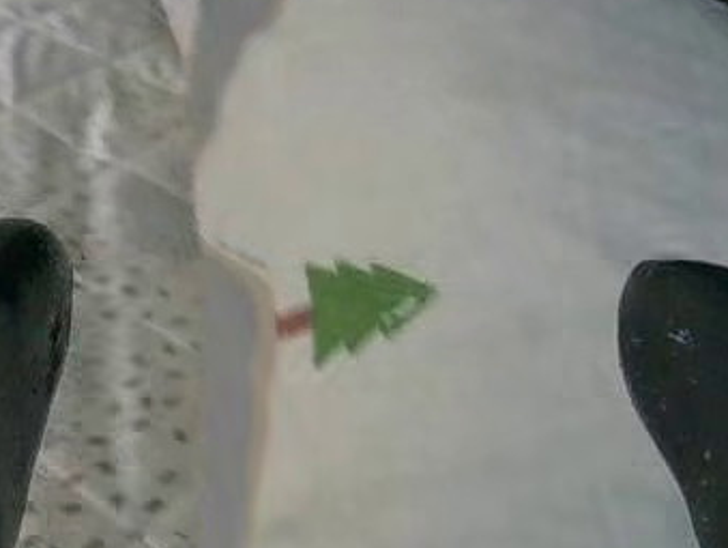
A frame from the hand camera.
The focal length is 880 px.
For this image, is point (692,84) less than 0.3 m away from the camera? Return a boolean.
False
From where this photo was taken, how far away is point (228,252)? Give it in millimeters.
356 mm from the camera.
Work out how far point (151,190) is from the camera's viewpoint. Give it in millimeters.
Roughly 542 mm.
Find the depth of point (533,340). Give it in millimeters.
It's about 263 mm away.
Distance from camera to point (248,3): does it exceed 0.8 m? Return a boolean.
False
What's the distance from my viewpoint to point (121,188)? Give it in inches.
Point (121,188) sits about 21.2 in away.
